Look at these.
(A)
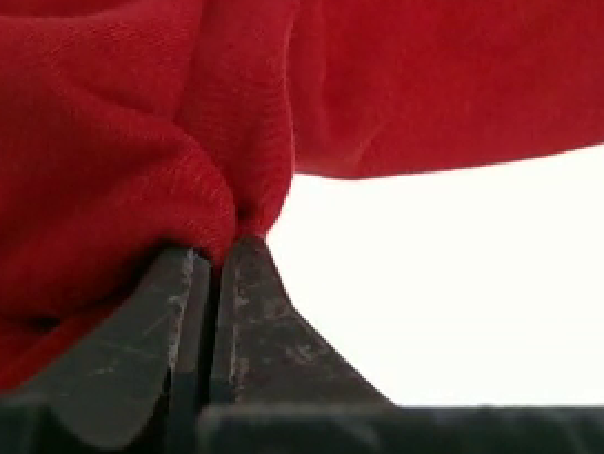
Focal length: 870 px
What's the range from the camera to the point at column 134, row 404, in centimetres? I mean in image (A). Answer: 7.9 cm
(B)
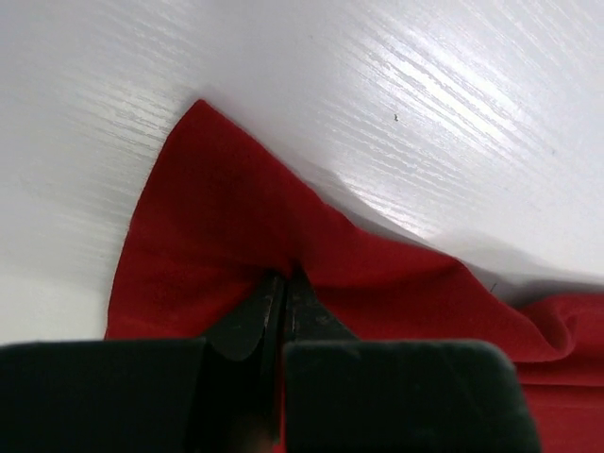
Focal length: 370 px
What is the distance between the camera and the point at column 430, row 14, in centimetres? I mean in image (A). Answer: 24.2 cm
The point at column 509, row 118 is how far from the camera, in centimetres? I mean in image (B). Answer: 12.6 cm
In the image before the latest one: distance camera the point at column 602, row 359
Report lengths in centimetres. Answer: 32.5 cm
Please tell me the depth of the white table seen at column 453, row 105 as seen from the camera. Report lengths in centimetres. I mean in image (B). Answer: 12.1 cm
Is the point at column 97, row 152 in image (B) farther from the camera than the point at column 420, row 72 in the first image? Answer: no
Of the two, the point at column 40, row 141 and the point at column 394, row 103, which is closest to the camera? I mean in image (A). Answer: the point at column 40, row 141
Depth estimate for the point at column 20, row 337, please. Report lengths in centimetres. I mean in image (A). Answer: 15.7 cm
